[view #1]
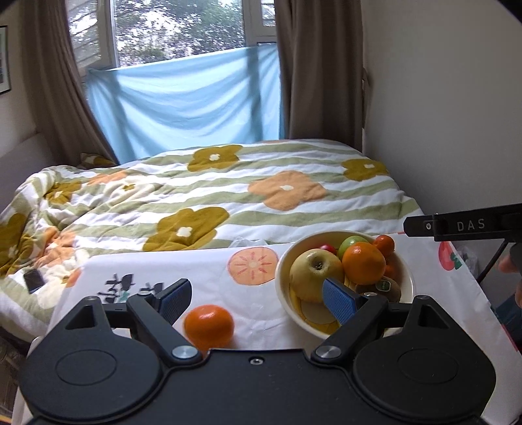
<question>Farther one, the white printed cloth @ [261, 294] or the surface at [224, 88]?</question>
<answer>surface at [224, 88]</answer>
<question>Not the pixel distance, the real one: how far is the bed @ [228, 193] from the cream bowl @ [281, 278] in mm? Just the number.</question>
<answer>633</answer>
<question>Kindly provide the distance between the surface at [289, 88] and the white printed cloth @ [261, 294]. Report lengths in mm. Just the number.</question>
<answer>1342</answer>
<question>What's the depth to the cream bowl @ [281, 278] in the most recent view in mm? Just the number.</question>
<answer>316</answer>
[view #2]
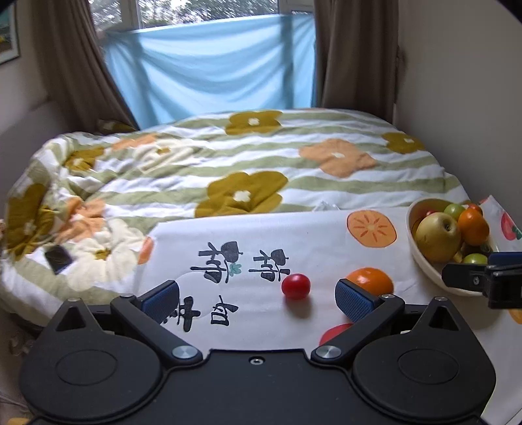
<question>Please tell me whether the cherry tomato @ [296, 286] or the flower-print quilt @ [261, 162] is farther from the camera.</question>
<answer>flower-print quilt</answer>
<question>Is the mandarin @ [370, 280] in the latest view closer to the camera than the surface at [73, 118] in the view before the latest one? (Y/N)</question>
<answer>Y</answer>
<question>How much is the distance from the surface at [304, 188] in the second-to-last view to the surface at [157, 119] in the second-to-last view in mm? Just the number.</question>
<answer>1121</answer>
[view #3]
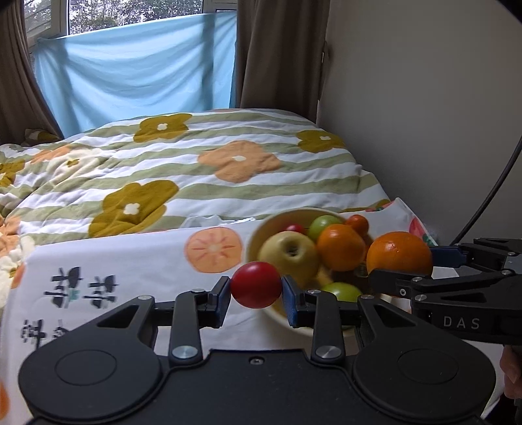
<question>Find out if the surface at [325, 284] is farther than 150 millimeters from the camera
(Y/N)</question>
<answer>Y</answer>
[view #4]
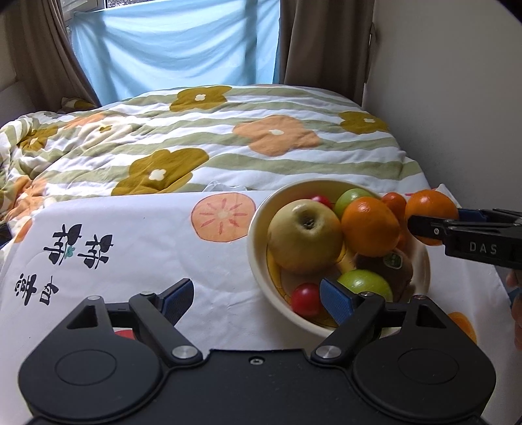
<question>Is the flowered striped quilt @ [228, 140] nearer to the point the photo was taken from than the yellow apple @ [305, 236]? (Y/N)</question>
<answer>N</answer>
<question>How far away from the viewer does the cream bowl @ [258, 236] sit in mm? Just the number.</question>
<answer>239</answer>
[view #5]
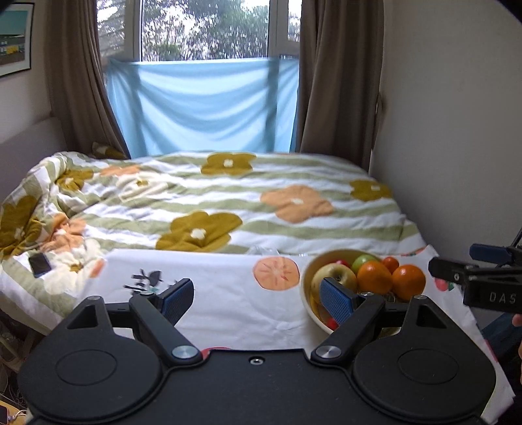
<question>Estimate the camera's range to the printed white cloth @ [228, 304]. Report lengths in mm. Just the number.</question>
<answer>366</answer>
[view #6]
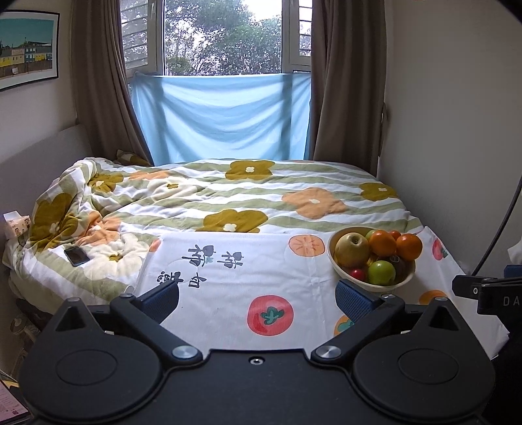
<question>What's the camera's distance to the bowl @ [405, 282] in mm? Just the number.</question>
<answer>384</answer>
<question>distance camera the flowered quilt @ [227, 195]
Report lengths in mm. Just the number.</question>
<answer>1132</answer>
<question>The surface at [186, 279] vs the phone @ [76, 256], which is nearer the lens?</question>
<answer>surface at [186, 279]</answer>
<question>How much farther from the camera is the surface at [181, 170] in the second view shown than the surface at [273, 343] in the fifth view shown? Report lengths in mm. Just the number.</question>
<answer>539</answer>
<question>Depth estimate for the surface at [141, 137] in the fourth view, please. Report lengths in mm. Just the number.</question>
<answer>792</answer>
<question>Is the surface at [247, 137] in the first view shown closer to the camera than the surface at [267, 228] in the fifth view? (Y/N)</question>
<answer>N</answer>
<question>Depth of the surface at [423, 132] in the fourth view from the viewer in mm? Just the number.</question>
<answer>788</answer>
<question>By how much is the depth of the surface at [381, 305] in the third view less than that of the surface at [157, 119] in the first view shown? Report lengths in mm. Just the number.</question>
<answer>1309</answer>
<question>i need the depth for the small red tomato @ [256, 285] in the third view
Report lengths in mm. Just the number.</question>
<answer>139</answer>
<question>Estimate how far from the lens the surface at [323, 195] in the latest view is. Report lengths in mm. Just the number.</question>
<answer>1131</answer>
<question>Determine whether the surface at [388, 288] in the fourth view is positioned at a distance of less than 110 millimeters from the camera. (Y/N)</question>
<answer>N</answer>
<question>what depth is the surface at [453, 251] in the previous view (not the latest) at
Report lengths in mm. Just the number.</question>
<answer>765</answer>
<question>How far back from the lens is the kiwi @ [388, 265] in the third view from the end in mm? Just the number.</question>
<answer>202</answer>
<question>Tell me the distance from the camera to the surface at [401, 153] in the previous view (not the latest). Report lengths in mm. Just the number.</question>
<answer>1102</answer>
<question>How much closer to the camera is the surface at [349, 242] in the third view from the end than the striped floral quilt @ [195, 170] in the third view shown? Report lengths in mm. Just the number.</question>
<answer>570</answer>
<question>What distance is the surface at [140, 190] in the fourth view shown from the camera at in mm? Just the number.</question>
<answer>604</answer>
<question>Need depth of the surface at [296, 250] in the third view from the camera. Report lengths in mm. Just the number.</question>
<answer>264</answer>
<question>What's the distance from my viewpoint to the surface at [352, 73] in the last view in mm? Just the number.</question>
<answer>1264</answer>
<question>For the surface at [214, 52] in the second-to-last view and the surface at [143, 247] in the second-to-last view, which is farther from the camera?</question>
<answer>surface at [214, 52] in the second-to-last view</answer>
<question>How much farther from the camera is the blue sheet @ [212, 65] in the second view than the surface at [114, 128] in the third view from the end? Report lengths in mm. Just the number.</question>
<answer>400</answer>
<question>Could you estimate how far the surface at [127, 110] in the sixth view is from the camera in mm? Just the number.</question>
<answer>1399</answer>
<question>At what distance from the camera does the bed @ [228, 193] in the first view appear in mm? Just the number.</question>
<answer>903</answer>
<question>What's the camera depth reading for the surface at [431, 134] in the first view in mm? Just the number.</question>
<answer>773</answer>
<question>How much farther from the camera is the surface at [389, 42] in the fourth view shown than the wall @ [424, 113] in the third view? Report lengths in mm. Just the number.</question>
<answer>127</answer>
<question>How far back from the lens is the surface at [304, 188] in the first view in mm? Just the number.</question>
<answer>903</answer>
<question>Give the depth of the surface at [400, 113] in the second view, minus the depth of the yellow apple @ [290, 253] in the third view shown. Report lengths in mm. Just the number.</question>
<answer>925</answer>
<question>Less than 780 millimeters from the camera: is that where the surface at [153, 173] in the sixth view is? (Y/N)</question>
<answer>N</answer>
